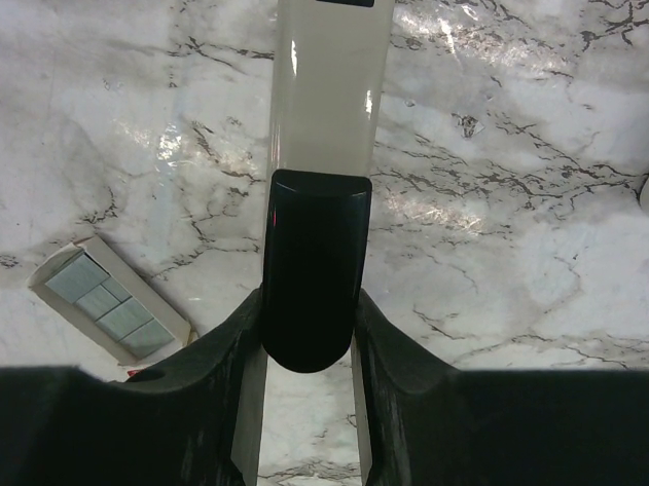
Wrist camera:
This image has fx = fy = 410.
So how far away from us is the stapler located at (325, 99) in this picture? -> 106mm.
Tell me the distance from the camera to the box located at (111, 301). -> 161mm.
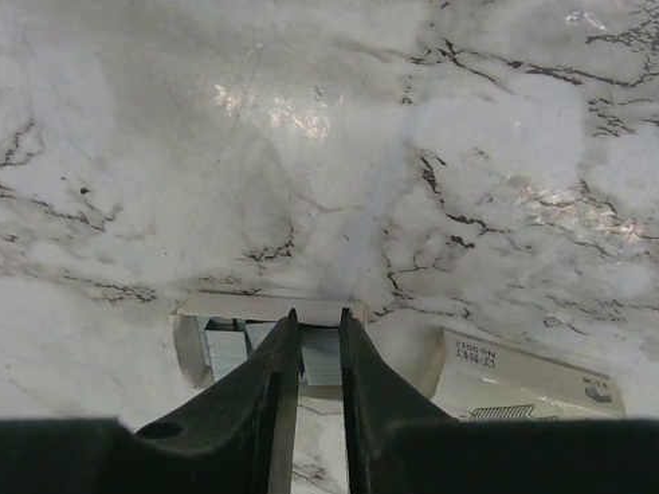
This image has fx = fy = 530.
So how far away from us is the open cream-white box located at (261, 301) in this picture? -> 162mm.
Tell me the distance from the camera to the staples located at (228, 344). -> 164mm.
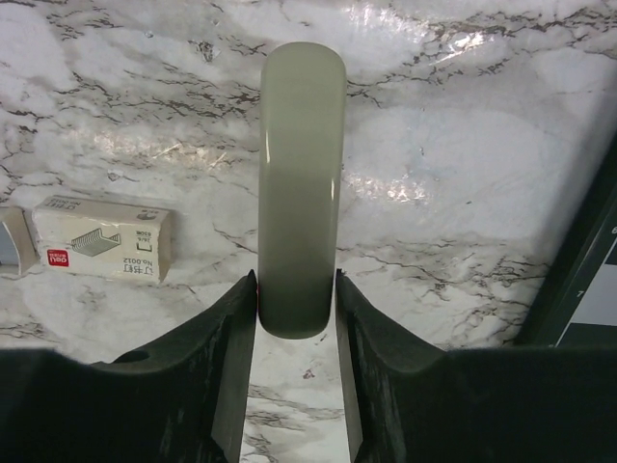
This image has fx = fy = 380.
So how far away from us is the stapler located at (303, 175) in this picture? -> 119mm.
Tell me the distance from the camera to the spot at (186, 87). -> 153mm.
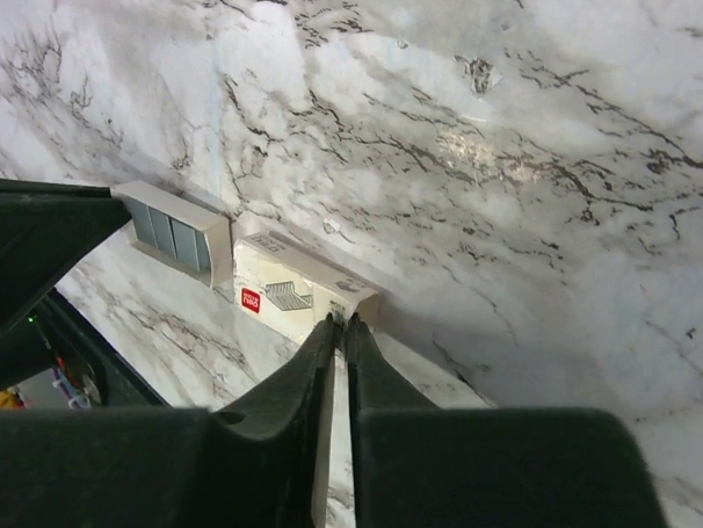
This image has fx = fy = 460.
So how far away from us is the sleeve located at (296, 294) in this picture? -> 154mm.
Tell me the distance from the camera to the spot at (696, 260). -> 89mm.
